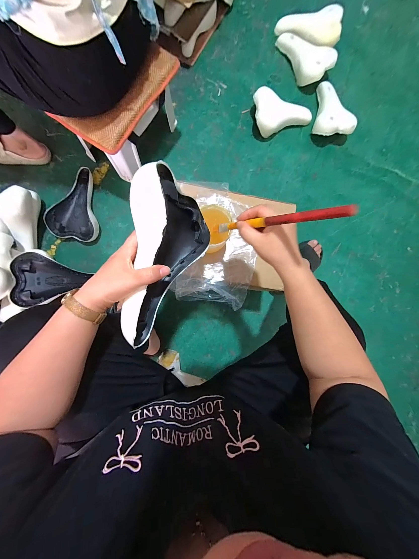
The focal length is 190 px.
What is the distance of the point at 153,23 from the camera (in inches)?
18.83

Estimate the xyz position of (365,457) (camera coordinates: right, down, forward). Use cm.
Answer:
(14.4, 16.4, 17.9)

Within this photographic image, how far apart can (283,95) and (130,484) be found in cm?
124.1

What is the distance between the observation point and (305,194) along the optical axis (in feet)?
2.645

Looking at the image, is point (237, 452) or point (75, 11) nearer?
point (237, 452)

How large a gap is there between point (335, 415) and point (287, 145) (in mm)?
947

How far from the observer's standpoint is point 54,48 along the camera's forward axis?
372 mm

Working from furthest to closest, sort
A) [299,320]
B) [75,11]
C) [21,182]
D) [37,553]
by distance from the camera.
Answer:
1. [21,182]
2. [75,11]
3. [299,320]
4. [37,553]

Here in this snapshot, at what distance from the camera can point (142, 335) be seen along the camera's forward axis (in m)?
0.316

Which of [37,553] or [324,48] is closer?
[37,553]

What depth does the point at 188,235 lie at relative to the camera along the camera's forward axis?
353mm

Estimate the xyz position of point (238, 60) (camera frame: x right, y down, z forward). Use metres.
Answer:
(0.121, -0.906, 0.802)

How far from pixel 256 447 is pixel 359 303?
0.851m

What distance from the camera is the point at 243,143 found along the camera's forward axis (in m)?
0.792

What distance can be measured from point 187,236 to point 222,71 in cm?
89.2

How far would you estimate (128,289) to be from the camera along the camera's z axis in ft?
0.877

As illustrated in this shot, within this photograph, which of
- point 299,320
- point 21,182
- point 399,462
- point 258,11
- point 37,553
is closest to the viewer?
point 37,553

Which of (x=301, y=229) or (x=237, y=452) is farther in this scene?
(x=301, y=229)

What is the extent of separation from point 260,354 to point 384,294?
2.490ft

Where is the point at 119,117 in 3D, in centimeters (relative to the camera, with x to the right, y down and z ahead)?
(-24.3, -43.9, 52.5)

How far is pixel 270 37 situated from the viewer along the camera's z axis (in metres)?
0.817

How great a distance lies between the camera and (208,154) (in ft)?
2.503

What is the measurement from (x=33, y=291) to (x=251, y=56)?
1.207 meters
